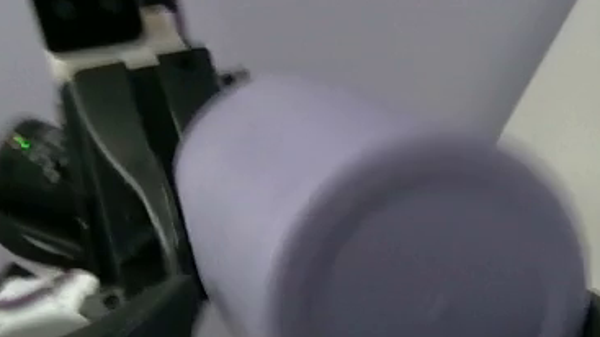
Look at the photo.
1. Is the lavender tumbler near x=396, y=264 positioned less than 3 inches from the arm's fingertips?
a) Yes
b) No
a) Yes
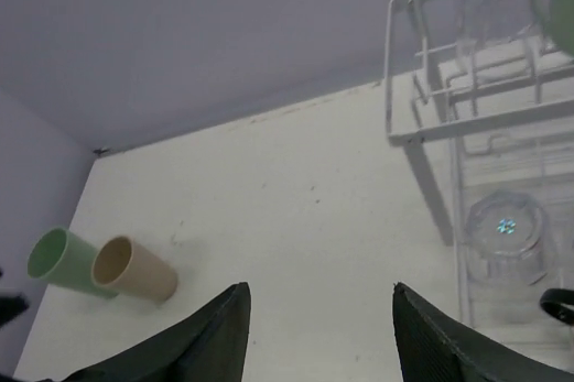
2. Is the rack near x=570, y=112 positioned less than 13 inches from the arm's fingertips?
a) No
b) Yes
b) Yes
